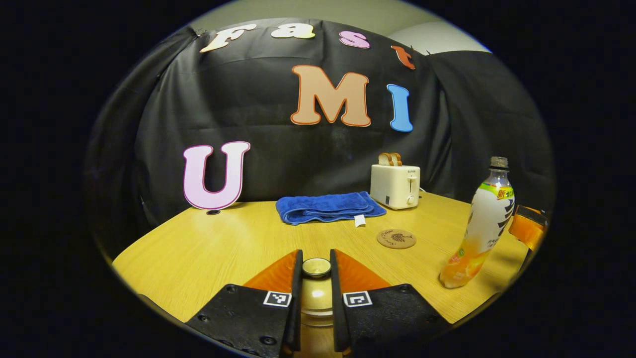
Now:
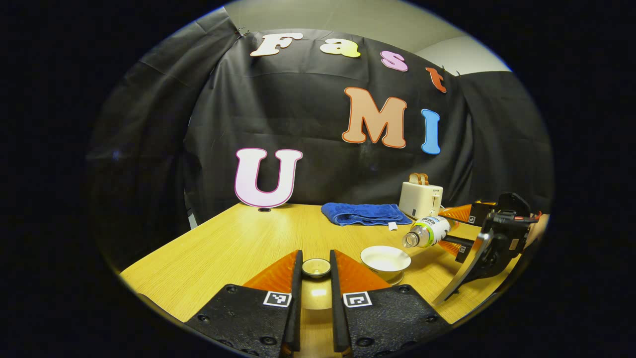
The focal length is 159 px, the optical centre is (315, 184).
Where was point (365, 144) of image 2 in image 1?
[321, 126]
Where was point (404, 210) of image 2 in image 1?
[376, 198]
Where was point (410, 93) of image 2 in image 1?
[373, 69]
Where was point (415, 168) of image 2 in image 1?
[384, 148]
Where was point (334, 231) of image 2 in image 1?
[286, 232]
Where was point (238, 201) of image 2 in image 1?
[189, 205]
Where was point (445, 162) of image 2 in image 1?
[420, 140]
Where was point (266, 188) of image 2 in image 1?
[215, 188]
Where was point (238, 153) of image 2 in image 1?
[185, 153]
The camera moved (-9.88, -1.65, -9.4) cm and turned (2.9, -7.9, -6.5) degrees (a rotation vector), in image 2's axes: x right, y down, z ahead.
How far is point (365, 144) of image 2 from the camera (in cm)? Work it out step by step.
Same point in image 1: (321, 126)
Lens distortion: too large to triangulate
Depth ≈ 70.0 cm
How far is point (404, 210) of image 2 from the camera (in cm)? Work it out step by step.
Same point in image 1: (376, 198)
Lens distortion: too large to triangulate
Depth ≈ 65.8 cm
